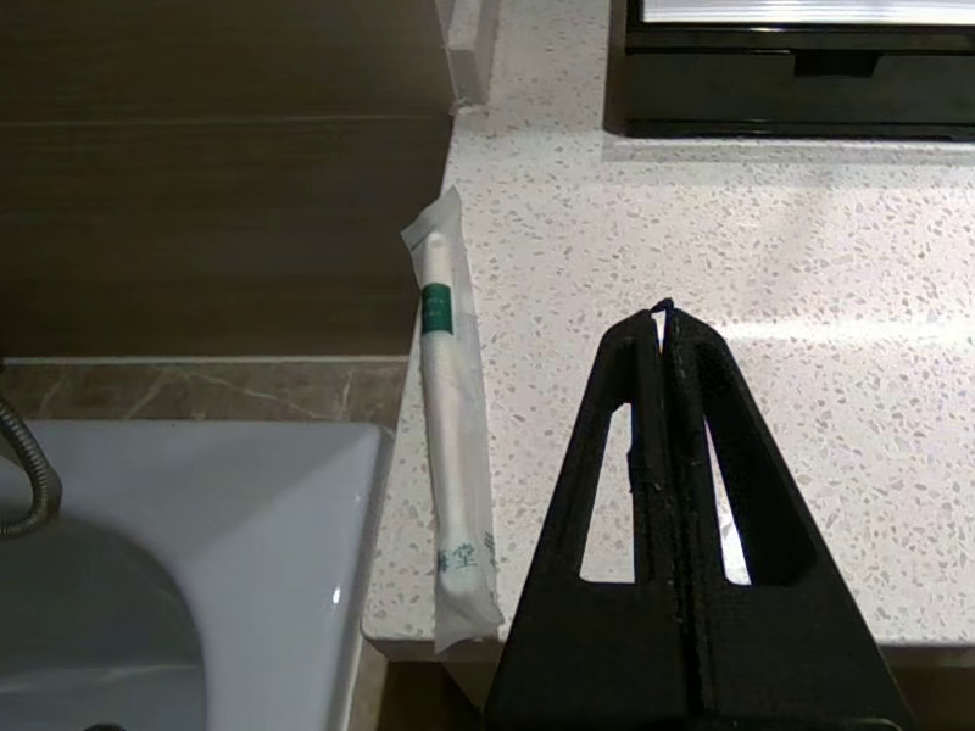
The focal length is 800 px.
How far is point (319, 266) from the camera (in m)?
0.580
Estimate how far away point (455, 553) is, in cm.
29.8
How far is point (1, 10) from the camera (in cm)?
42.2
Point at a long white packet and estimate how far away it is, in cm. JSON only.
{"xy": [433, 238], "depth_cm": 38.2}
